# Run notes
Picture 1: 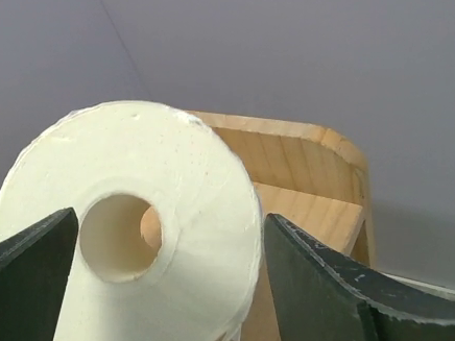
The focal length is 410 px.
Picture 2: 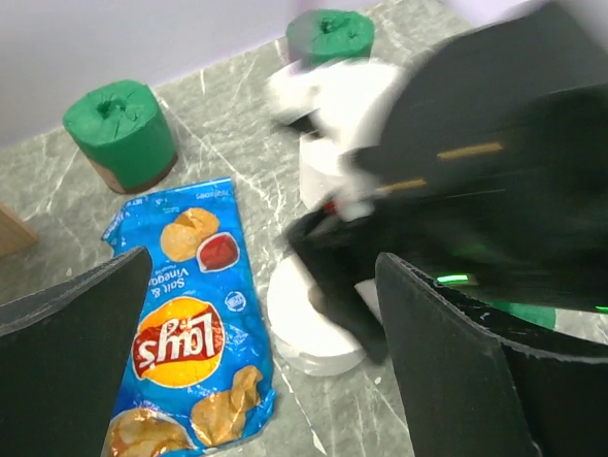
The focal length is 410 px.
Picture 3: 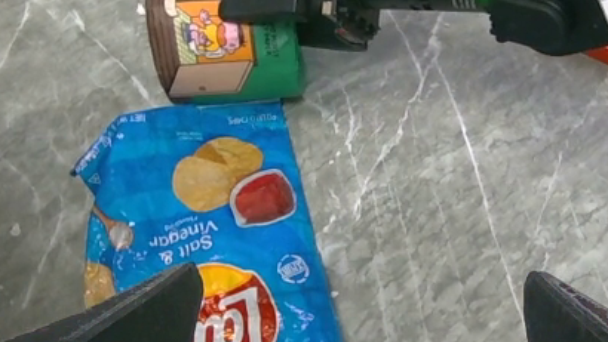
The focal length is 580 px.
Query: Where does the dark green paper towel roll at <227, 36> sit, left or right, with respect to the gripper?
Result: left
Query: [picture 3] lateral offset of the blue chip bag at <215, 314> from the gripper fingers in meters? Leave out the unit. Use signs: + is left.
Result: 0.114
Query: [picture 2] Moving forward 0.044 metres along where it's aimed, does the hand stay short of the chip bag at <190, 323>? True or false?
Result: true
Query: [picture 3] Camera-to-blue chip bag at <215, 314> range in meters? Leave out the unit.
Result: 0.411
